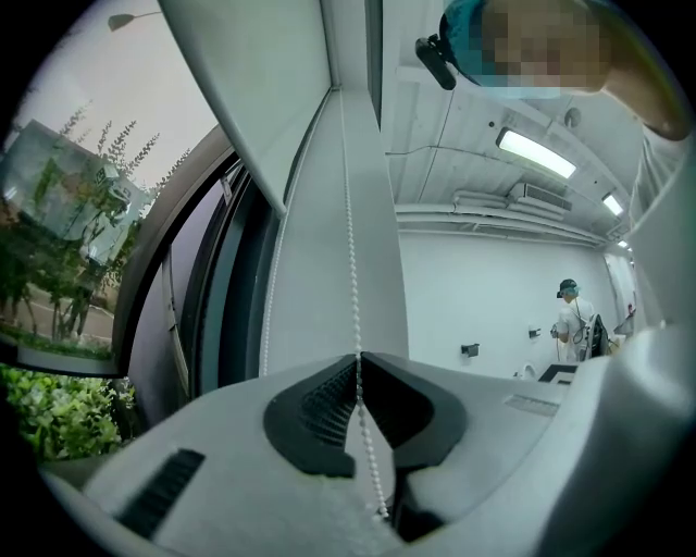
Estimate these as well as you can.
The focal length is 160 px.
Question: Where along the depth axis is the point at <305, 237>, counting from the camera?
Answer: 29.5 cm

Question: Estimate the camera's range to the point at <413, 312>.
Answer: 168.0 cm

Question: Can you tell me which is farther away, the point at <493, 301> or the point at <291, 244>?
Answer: the point at <493, 301>

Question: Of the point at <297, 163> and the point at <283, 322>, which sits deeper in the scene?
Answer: the point at <297, 163>

